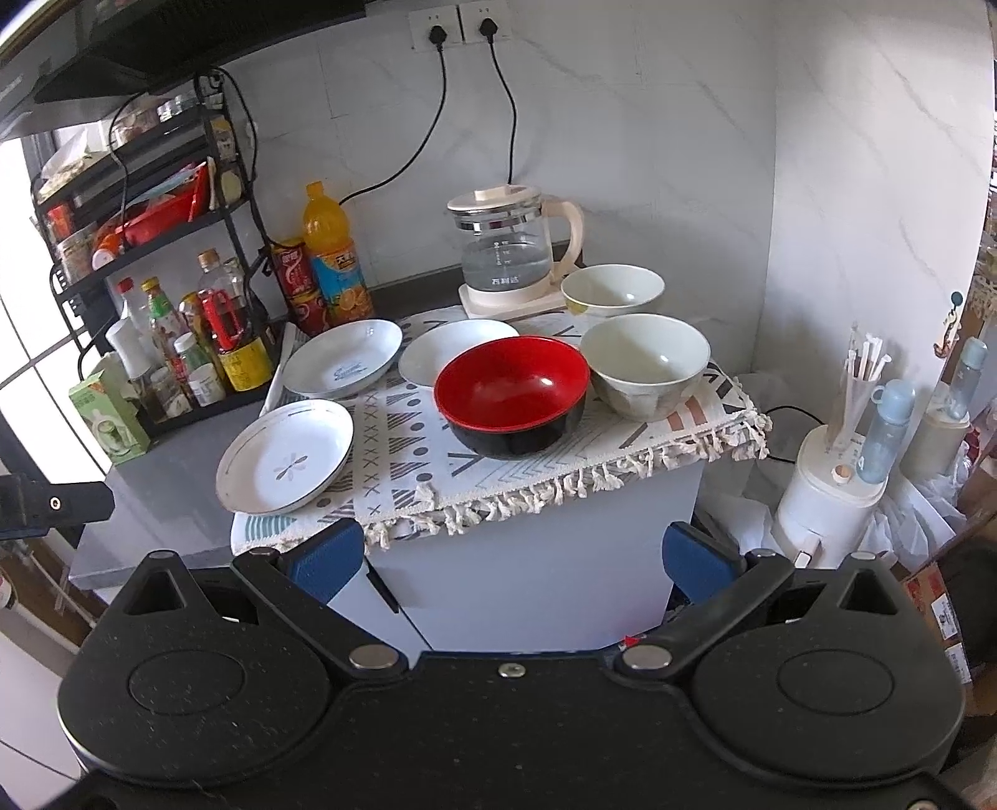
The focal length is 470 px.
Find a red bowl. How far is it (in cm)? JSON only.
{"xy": [513, 394], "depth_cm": 54.3}
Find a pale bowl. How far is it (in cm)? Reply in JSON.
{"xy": [647, 365], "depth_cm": 56.8}
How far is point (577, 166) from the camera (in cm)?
80.0
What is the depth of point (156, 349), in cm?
62.5
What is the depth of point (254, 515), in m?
0.474
